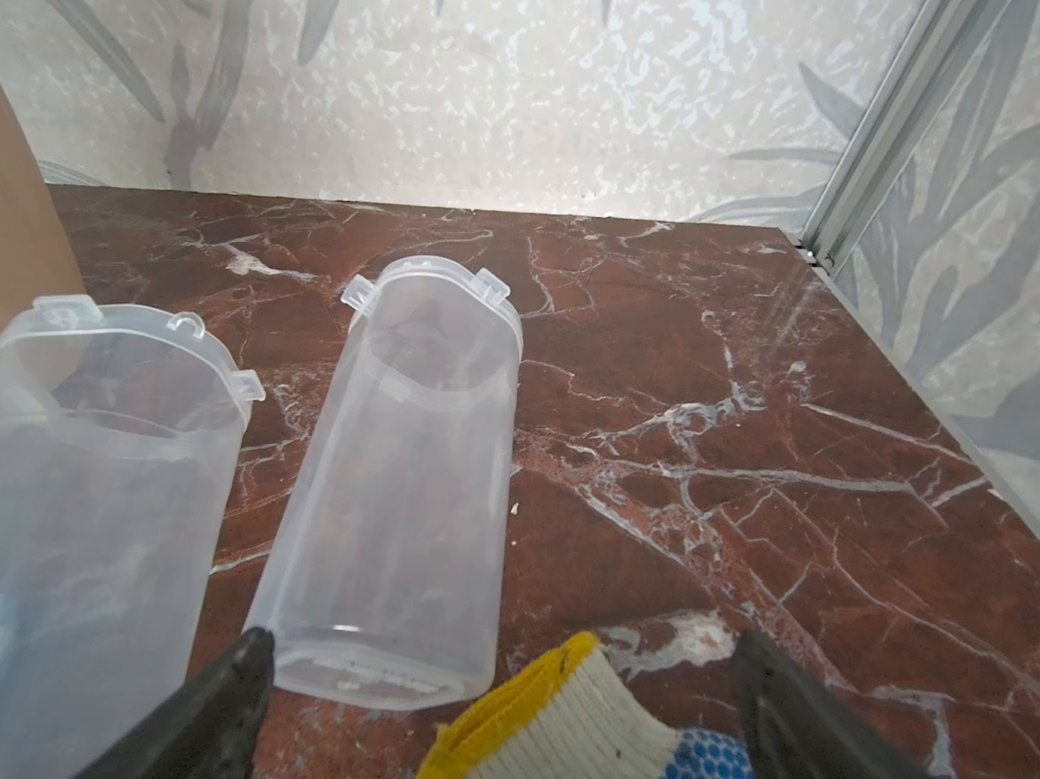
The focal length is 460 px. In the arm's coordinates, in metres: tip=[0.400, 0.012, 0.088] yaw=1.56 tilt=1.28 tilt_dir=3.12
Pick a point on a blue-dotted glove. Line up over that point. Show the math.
Blue-dotted glove: at (567, 724)
Going straight down, the gripper lands at: (489, 732)
Error right in the image ≈ 0.025 m
Error up in the image ≈ 0.003 m
Image right, in the arm's axes = (cos(yaw), sin(yaw)) = (cos(1.56), sin(1.56)) = (0.011, 1.000)
Image up, in the arm's axes = (-sin(yaw), cos(yaw)) = (-1.000, 0.011)
Move = error right × image right + error up × image up = 0.025 × (0.011, 1.000) + 0.003 × (-1.000, 0.011) = (-0.003, 0.025) m
Target = tip + move = (0.400, 0.012) + (-0.003, 0.025) = (0.397, 0.037) m
Length of the move = √((-0.003)² + 0.025²) = 0.025 m
Lined up to begin with (within 0.02 m)? 0.025 ≥ 0.02, so no
